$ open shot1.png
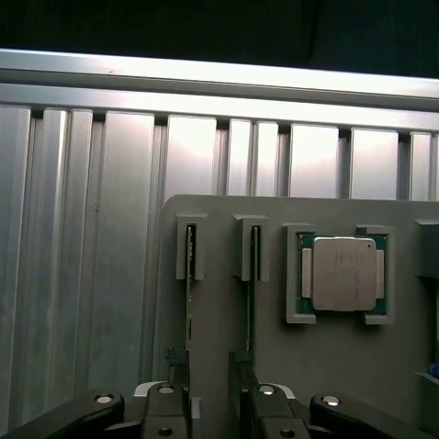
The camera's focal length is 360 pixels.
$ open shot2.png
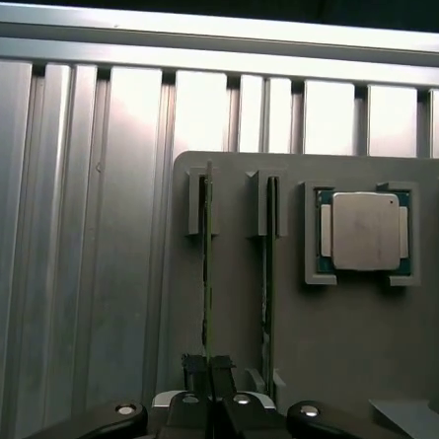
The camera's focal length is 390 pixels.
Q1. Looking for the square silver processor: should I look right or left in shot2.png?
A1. Right

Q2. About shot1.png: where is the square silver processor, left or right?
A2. Right

